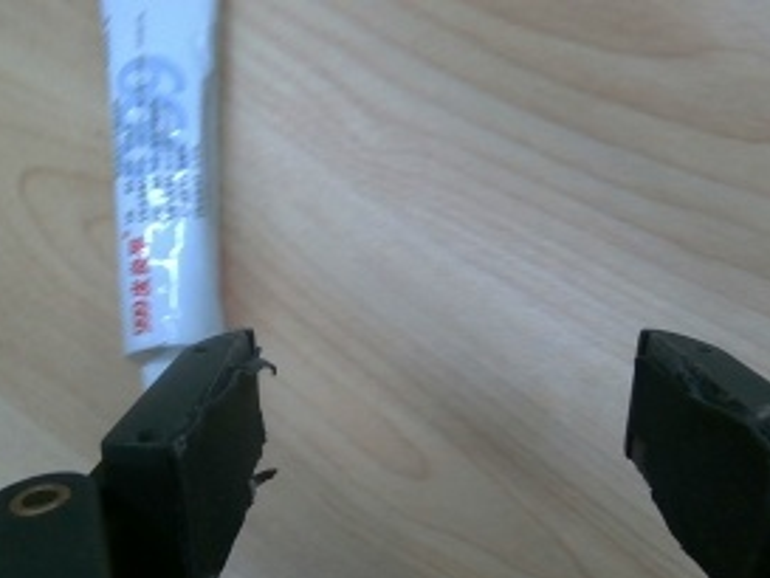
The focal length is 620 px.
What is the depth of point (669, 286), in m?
0.15
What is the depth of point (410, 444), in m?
0.14
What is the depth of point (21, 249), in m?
0.15
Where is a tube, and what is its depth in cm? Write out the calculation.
Position in the image: (162, 32)
Edges: (113, 193), (214, 192)
Size in pixels = sqrt((214 - 113)**2 + (193 - 192)**2) = 101 px
Real size ~ 2.2 cm
Distance = focal length * real size / size in pixels = 620 * 2.2 / 101 = 13.5 cm
